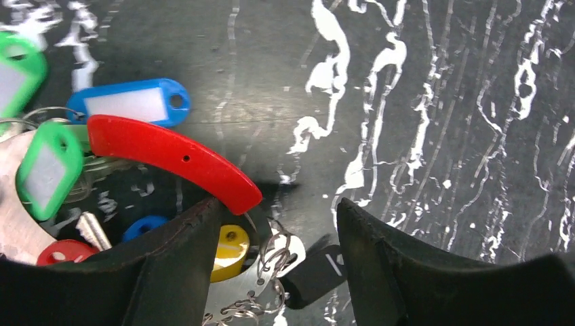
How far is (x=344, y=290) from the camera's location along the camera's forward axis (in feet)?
0.636

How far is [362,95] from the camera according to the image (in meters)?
0.171

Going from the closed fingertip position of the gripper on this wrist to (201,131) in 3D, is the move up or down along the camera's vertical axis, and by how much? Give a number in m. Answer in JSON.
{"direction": "up", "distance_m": 0.034}

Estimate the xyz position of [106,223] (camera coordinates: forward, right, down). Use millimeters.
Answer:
(135, -82, 27)

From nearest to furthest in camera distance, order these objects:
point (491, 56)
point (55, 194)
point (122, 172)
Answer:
point (55, 194), point (122, 172), point (491, 56)

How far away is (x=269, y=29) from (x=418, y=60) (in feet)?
0.321

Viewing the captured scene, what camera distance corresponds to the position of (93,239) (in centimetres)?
12.5

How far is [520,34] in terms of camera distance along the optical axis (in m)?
0.208

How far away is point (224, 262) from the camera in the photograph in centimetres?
15.2

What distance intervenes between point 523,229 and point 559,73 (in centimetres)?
13.1

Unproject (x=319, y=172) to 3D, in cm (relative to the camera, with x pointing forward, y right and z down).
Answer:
(17.0, 2.2, 0.4)

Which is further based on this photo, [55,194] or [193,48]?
[193,48]

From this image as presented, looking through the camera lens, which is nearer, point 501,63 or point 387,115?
point 387,115

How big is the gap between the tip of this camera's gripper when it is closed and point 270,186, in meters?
0.014

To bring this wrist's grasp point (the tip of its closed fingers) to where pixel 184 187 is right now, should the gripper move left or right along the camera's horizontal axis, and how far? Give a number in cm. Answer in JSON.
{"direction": "left", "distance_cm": 4.6}

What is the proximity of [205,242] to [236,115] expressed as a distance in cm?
6.4

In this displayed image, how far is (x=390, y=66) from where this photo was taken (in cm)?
17.5

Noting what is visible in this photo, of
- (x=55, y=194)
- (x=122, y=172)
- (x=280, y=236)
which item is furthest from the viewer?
(x=280, y=236)

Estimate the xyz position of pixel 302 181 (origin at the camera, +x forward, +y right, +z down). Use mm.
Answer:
(167, 12, 9)

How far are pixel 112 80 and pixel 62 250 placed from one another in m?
0.074

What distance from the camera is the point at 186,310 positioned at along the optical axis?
0.313 ft

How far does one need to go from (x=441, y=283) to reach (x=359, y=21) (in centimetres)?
15.1

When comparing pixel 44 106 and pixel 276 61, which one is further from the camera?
pixel 276 61

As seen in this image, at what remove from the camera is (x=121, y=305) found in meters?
0.057

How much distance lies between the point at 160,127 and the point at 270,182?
6.3cm

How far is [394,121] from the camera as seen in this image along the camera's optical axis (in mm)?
183

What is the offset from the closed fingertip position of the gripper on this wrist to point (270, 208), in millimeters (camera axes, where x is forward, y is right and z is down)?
(14, -4, 6)
